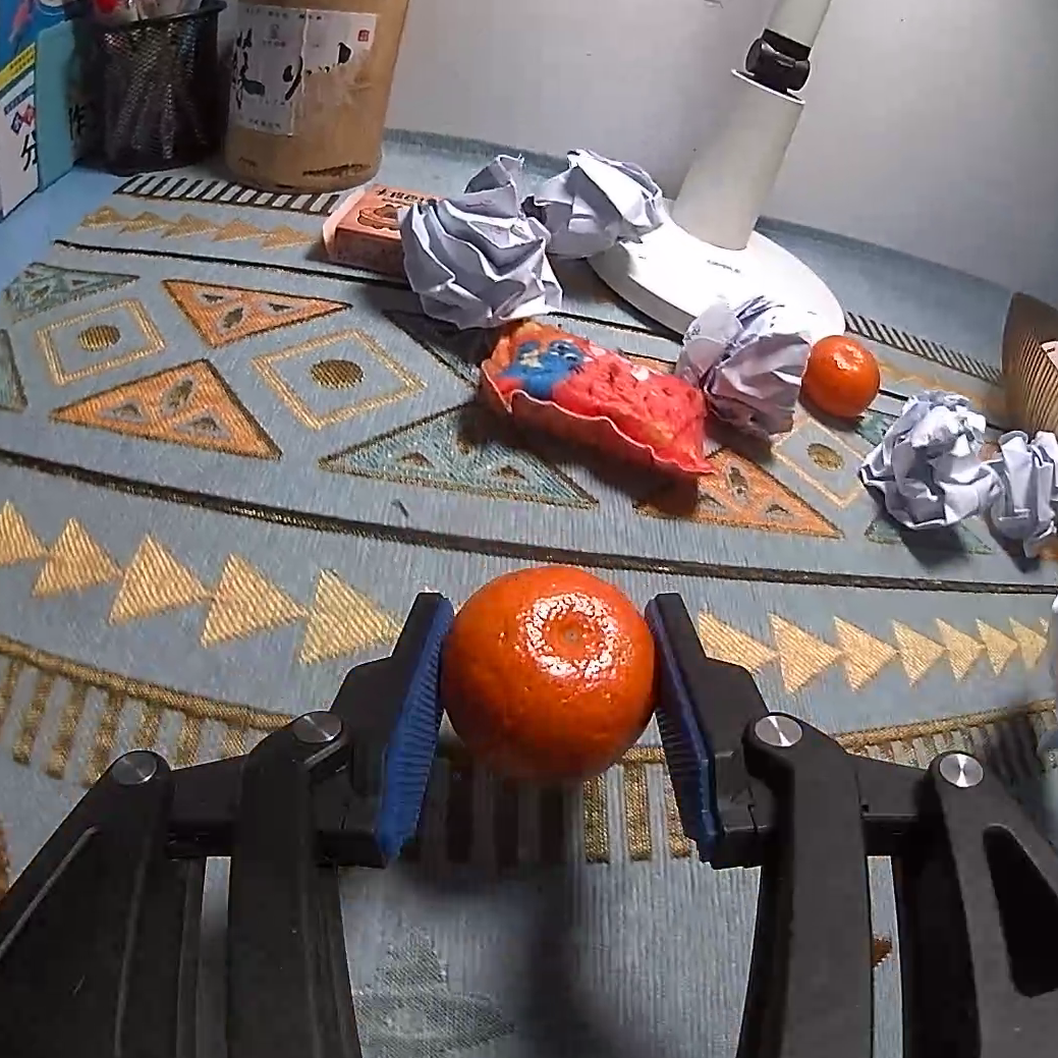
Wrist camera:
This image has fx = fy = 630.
Prompt: Let me know the length of the red packet at pixel 559,383. Reply in plain English.
Response: The estimate for the length of the red packet at pixel 559,383 is 0.079 m.

Prompt: Which object, the red packet at pixel 559,383 or the white desk lamp at pixel 706,255, has more distance to the camera? Reply in plain English.
Response: Checking the red packet at pixel 559,383 against the white desk lamp at pixel 706,255, the farther from the camera turns out to be the white desk lamp.

Prompt: distance from the red packet at pixel 559,383 to the white desk lamp at pixel 706,255? Reply in plain English.
Response: Between the red packet at pixel 559,383 and the white desk lamp at pixel 706,255, the distance is 0.175 m.

